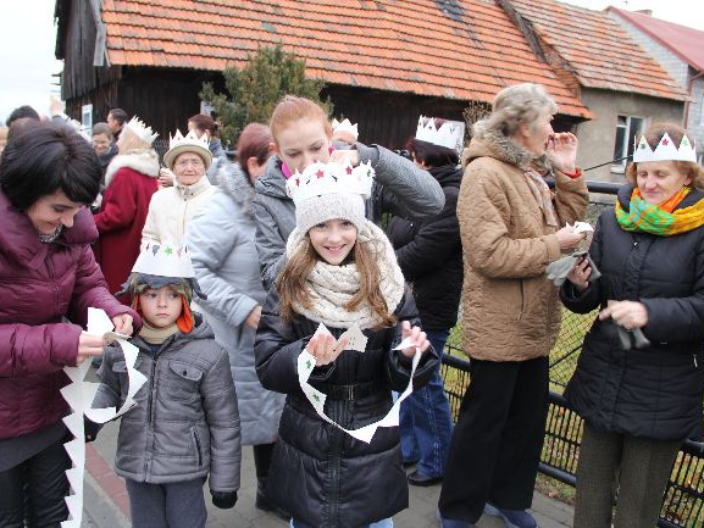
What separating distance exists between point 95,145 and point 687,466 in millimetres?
6202

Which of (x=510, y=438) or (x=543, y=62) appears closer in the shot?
(x=510, y=438)

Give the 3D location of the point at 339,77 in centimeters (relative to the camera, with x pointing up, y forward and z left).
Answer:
(377, 1282, 25)

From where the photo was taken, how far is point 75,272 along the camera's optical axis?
247 cm

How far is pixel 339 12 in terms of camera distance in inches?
578

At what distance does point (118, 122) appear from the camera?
7987 mm

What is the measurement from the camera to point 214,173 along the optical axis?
3960 millimetres

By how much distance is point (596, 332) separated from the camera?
2.80 meters

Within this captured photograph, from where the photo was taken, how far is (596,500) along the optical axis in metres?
2.88

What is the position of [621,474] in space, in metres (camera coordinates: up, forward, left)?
(-0.92, 2.78, -1.17)

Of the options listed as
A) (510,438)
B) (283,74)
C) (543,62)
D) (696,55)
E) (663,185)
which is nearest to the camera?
(663,185)

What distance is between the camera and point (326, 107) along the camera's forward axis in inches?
368

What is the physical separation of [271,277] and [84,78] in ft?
50.5

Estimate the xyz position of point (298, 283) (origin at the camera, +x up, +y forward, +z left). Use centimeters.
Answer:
(-7, 232, 20)

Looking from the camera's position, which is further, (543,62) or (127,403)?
(543,62)

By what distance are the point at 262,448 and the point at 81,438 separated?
43.0 inches

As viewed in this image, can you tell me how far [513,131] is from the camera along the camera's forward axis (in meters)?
2.96

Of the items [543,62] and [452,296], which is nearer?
[452,296]

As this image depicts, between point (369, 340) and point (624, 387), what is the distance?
3.73 ft

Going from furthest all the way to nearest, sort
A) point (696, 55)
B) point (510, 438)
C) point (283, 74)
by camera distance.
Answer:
point (696, 55)
point (283, 74)
point (510, 438)

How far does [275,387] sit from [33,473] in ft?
3.41

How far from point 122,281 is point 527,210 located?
11.8 feet

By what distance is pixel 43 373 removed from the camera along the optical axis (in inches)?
90.2
